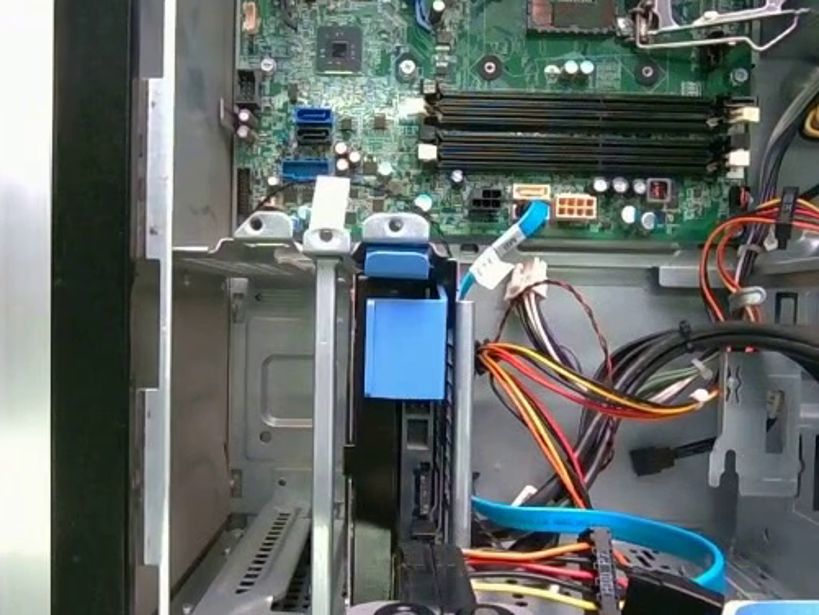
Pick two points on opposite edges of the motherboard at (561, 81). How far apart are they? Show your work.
Physical span ≈ 24.2 cm
Opposite edges: (238, 79), (749, 83)
Span in the image = √((749 - 238)² + (83 - 79)²) = 511 px
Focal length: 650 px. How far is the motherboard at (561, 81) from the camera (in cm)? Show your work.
Distance from the camera = focal length · physical span / span in the image = 650 · 24.2 / 511 = 30.8 cm
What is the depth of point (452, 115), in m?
0.30
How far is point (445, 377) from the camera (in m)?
0.17
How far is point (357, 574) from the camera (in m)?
0.17
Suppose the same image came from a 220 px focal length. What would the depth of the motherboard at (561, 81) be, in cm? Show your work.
Distance from the camera = focal length · physical span / span in the image = 220 · 24.2 / 511 = 10.4 cm
